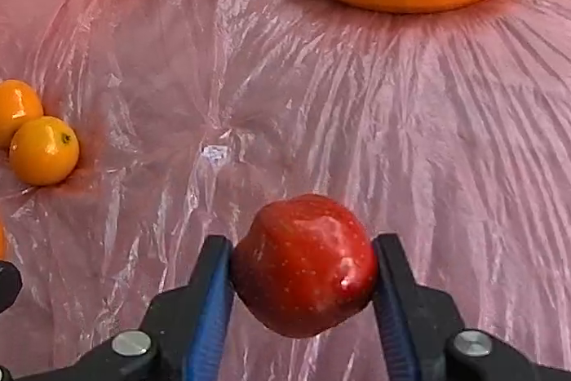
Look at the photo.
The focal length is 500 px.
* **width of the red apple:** 1.3 in
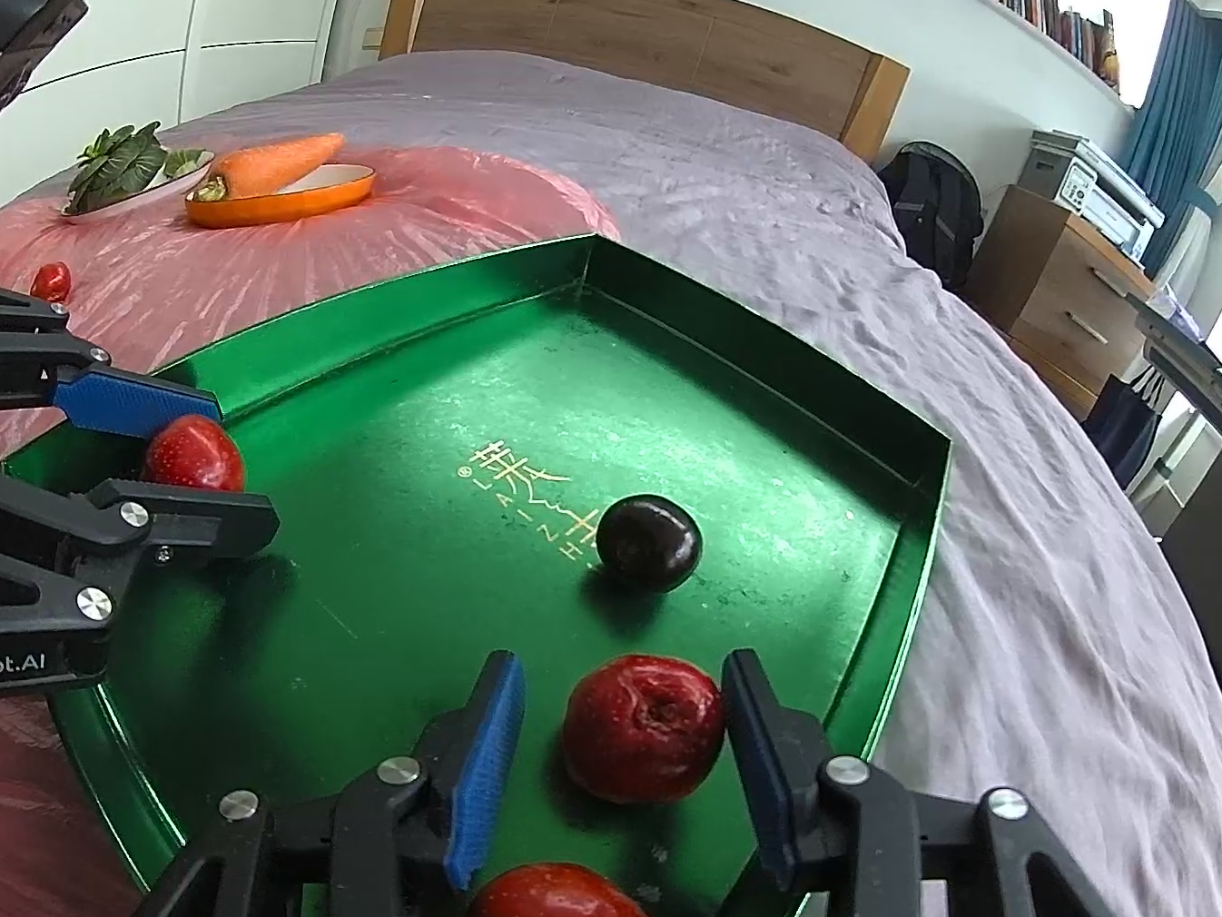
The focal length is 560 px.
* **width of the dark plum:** 1.1 in
